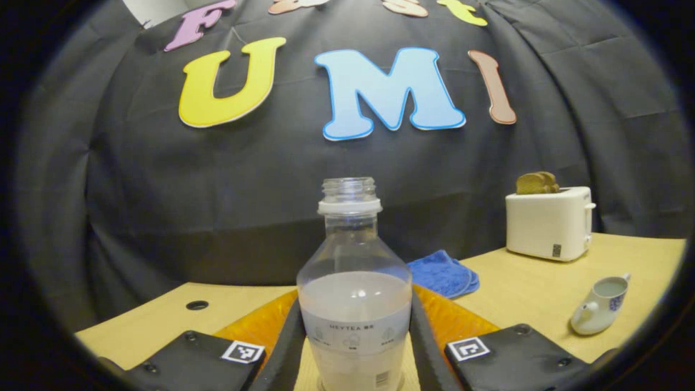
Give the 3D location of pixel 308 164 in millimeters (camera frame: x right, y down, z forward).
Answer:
(-93, -82, 528)

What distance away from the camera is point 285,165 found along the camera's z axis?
523 mm

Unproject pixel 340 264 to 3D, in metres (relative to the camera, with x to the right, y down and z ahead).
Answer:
(-0.003, 0.037, 0.103)

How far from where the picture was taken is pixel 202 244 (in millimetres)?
505

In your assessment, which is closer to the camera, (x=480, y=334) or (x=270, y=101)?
(x=480, y=334)

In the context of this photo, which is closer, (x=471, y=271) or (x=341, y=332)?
(x=341, y=332)

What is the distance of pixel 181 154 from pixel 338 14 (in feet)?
2.348

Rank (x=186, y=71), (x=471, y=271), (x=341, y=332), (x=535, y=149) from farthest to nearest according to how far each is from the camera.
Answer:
1. (x=535, y=149)
2. (x=186, y=71)
3. (x=471, y=271)
4. (x=341, y=332)

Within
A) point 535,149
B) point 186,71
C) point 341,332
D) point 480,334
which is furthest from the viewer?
point 535,149

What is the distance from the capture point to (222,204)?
50.9cm

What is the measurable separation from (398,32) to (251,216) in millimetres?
778

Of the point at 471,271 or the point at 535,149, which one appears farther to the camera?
the point at 535,149

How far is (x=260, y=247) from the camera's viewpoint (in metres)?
0.519

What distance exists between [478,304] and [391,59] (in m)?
0.721

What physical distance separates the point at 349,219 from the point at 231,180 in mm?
500

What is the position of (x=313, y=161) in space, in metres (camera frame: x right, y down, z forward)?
(-0.081, -0.090, 0.529)

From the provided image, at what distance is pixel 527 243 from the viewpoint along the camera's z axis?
43.3cm

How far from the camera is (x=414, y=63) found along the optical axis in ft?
1.814

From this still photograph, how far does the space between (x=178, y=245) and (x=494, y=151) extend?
0.974 metres

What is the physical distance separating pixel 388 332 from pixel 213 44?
0.907 meters

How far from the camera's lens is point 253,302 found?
17.29 inches

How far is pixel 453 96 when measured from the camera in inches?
22.27

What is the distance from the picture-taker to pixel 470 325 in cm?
7.8
